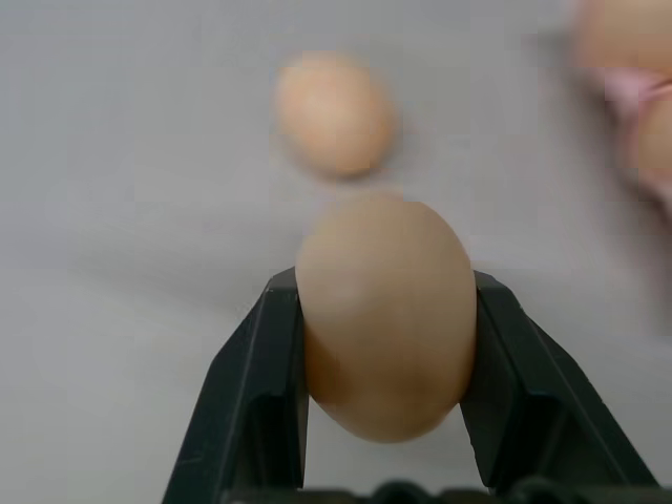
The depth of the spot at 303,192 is 161 mm.
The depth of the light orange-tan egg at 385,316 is 67 mm.
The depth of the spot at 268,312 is 71 mm.
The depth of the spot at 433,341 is 68 mm.
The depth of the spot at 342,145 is 141 mm.
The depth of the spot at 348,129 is 137 mm.
